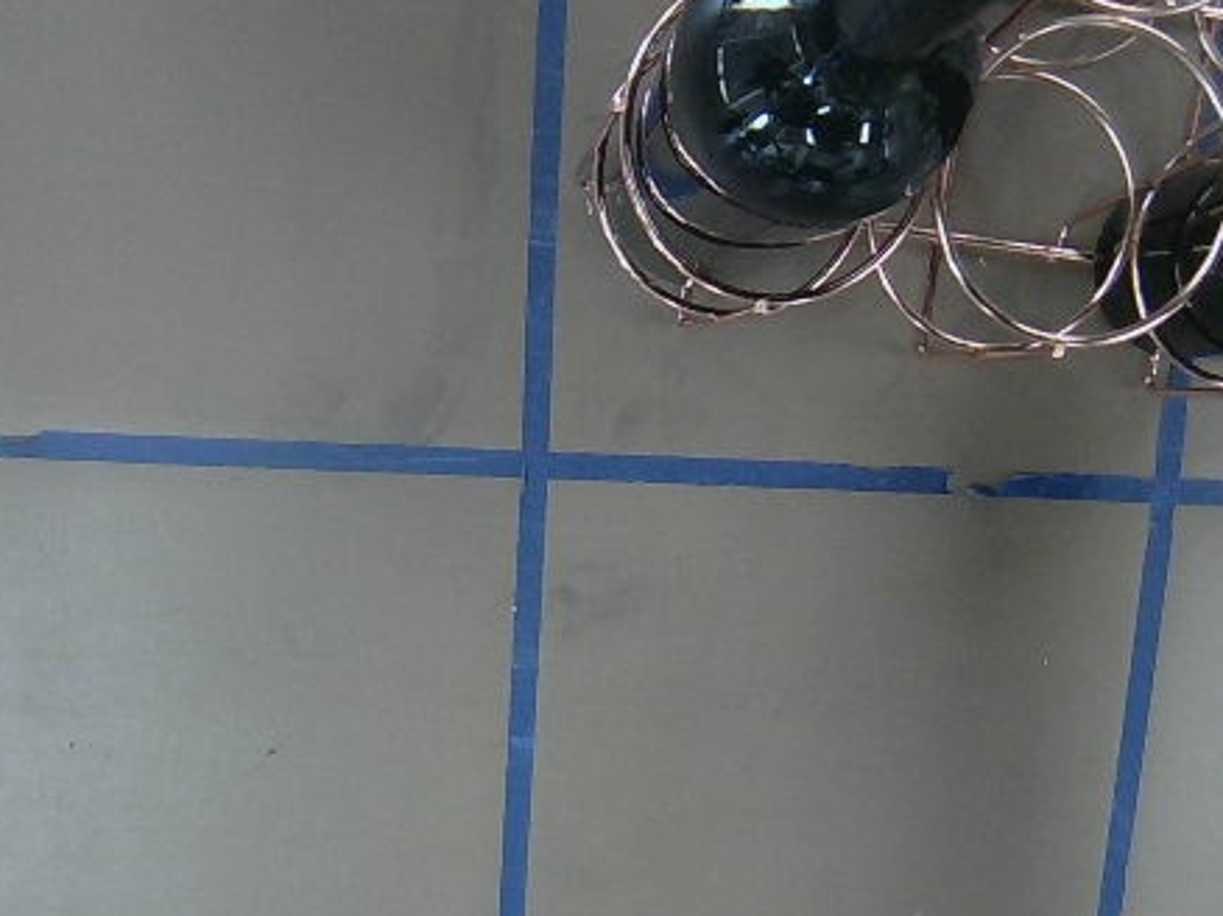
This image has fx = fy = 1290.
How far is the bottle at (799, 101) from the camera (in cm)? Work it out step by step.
Actual size ≈ 7.0 cm
Opposite edges: (663, 101), (970, 101)
Size in pixels = 970 - 663 = 307 px
Depth = focal length * actual size / size in pixels = 1290 * 7.0 / 307 = 29.4 cm
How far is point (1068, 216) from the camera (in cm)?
46.1
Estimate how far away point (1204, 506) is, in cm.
48.5
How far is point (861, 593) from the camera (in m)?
0.482
